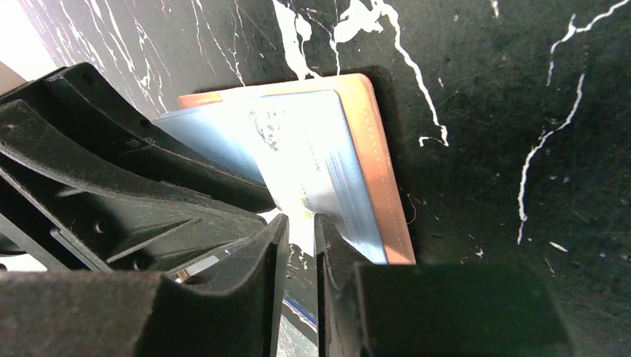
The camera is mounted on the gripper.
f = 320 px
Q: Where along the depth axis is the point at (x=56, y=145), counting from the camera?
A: approx. 12.9 cm
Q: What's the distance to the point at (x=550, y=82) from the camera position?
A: approx. 7.3 cm
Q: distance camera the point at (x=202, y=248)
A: approx. 17.0 cm
